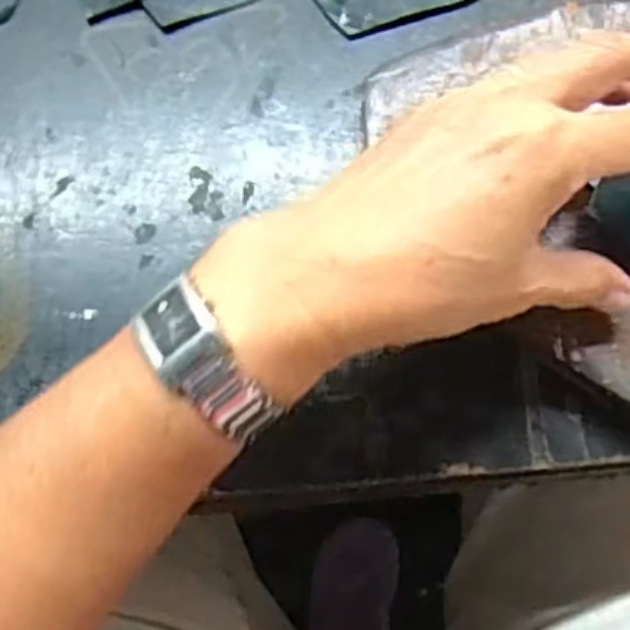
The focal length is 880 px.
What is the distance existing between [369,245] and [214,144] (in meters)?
0.141

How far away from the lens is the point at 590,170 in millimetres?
263

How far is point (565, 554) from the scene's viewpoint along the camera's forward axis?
41.7cm

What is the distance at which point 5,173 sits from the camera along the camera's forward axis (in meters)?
0.365

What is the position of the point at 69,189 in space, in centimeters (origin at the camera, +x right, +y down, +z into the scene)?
(-10.2, -5.2, 36.5)

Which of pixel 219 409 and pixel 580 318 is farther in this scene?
pixel 580 318

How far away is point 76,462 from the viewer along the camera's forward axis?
25.3 centimetres

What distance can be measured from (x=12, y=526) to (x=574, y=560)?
26.9 centimetres

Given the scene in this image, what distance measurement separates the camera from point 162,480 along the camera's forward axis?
0.258 m

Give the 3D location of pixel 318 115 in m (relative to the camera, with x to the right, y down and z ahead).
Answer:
(0.002, -0.086, 0.373)

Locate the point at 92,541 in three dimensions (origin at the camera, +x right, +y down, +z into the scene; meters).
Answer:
(-0.063, 0.064, 0.253)

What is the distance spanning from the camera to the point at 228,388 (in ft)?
0.823

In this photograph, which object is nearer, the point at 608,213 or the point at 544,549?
the point at 608,213

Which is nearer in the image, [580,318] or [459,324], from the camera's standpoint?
[459,324]

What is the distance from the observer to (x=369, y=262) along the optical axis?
251mm

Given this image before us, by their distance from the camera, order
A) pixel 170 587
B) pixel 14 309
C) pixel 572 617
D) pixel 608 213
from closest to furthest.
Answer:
pixel 608 213 → pixel 14 309 → pixel 572 617 → pixel 170 587

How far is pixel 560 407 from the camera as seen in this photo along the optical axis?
0.341 meters

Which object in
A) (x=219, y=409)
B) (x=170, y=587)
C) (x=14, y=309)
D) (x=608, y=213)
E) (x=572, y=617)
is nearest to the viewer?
(x=219, y=409)

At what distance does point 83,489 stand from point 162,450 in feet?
0.080

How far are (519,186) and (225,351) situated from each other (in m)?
0.097

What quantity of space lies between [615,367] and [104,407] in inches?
7.20

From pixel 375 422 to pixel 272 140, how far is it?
12.6 cm

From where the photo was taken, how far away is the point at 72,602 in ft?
0.853
